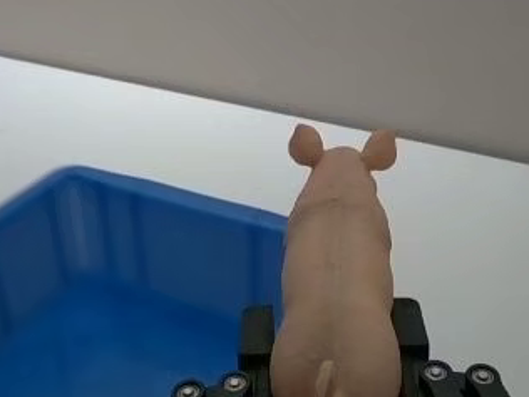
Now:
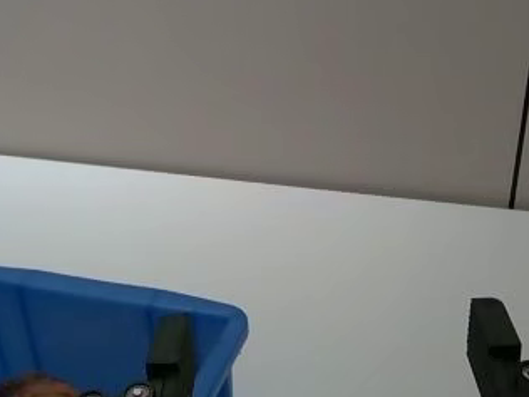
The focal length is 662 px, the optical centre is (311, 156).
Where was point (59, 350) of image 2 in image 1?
[163, 258]
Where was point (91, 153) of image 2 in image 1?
[199, 84]
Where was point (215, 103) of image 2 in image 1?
[324, 45]
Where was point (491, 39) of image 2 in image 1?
out of view
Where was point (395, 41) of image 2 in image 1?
out of view
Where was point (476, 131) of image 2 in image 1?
out of view
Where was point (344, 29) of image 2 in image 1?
out of view
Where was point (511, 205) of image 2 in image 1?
out of view
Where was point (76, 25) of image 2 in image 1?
out of view
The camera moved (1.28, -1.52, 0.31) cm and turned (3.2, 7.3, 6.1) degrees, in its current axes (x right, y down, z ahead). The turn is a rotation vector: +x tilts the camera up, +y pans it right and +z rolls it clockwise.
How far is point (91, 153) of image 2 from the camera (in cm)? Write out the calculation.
In image 1: (199, 84)
Lens distortion: small
Corrected for the turn = (199, 84) rotated by (-3.2, -7.3, -6.1) degrees = (105, 137)
Disparity in y = 137 - 153 = -16 px
Pixels from centre = 137 - 156 = -19 px
Depth = (focal length * move down - pixels from centre * move ahead) / disparity = (662 * (-1.52) - (-19) * 0.31) / (-16) = (-1006.24 - (-5.89)) / (-16) = -1000.35 / (-16) = 62.5 cm
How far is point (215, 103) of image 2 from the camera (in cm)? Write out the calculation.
In image 1: (324, 45)
Lens distortion: small
Corrected for the turn = (324, 45) rotated by (-3.2, -7.3, -6.1) degrees = (230, 86)
Disparity in y = 86 - 103 = -17 px
Pixels from centre = 86 - 156 = -70 px
Depth = (focal length * move down - pixels from centre * move ahead) / disparity = (662 * (-1.52) - (-70) * 0.31) / (-17) = (-1006.24 - (-21.7)) / (-17) = -984.54 / (-17) = 57.9 cm
